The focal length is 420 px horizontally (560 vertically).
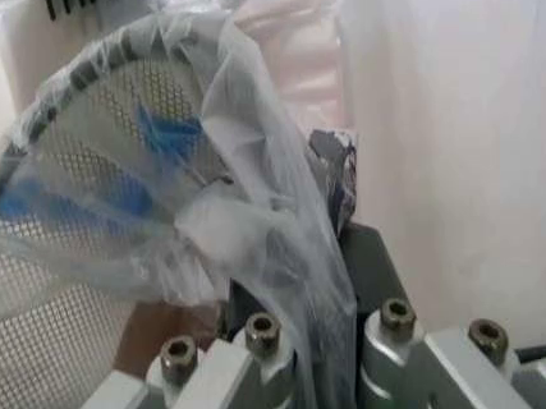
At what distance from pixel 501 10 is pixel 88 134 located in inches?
16.95

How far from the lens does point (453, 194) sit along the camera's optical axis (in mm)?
499

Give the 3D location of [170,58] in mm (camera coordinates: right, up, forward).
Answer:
(-43, 46, 173)

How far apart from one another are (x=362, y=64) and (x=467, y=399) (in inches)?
16.54

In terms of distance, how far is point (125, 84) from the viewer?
18.3 centimetres

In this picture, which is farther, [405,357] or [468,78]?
[468,78]

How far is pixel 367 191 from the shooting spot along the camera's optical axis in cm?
49.8

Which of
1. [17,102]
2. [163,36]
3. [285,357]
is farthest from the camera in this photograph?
[17,102]

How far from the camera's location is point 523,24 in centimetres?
45.0

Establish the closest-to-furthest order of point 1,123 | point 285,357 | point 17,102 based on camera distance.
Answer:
point 285,357 < point 17,102 < point 1,123

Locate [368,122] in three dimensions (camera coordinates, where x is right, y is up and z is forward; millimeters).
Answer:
(108, 70, 481)

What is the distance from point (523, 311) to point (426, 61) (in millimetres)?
284

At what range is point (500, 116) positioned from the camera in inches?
18.73

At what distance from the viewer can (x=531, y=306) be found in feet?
1.794

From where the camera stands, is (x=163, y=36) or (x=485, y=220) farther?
(x=485, y=220)

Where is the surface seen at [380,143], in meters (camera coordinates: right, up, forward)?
(0.122, 0.052, 0.485)

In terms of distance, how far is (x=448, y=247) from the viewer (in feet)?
1.699

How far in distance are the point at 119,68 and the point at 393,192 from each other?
382mm

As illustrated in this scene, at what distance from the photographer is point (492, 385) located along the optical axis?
75 mm

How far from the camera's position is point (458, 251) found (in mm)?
520

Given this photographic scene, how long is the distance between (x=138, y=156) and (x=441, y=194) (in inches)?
15.73

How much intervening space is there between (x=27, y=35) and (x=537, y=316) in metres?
0.627

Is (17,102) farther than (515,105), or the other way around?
(515,105)
